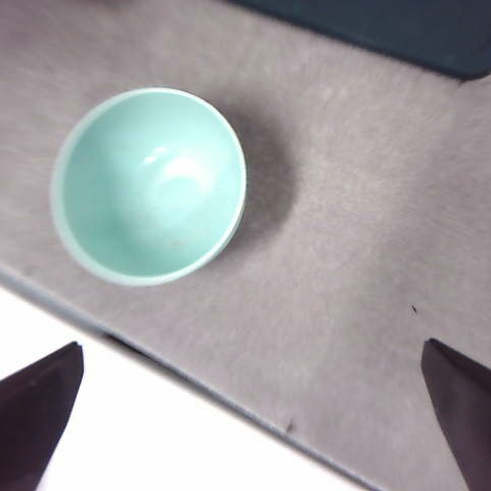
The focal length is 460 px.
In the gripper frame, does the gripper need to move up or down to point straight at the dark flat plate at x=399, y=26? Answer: up
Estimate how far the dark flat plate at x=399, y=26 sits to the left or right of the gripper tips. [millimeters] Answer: right by 97 mm
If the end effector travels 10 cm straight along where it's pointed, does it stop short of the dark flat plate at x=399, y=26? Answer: yes
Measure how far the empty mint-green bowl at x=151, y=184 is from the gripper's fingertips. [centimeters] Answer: about 23.0 cm
